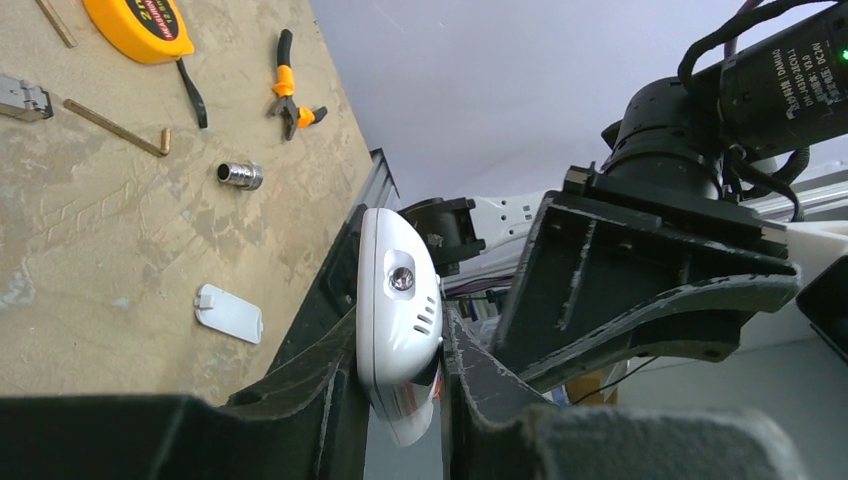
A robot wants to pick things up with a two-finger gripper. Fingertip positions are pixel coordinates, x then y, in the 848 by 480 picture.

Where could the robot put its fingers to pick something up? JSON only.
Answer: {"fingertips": [[228, 152], [237, 202]]}

